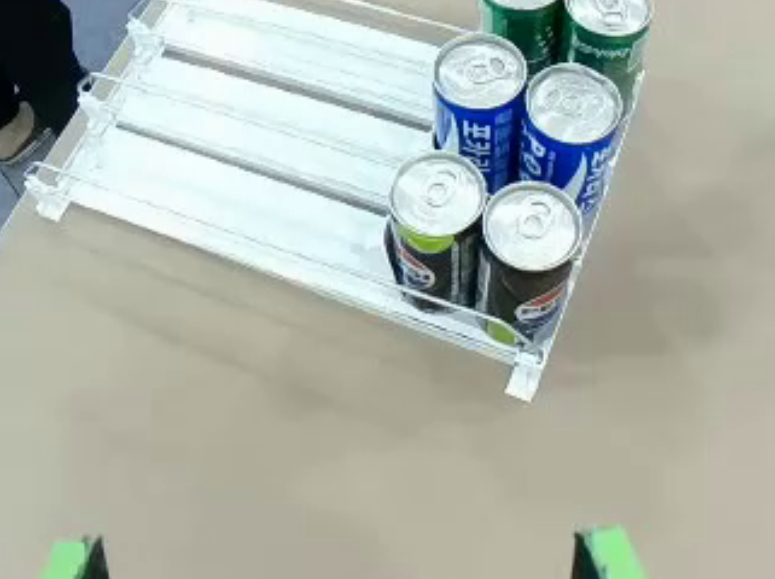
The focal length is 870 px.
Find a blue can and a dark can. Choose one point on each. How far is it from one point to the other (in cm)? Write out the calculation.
Blue can: at (476, 73), depth ≈ 45.7 cm
Dark can: at (529, 242), depth ≈ 43.1 cm
Offset across the image ≈ 9.5 cm
Depth offset = 45.7 - 43.1 = 2.6 cm
Distance = √(offset across the image² + depth offset²) = √(9.5² + 2.6²) = 9.8 cm
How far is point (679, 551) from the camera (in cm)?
47.6
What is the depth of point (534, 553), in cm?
48.7
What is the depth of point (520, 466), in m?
0.509
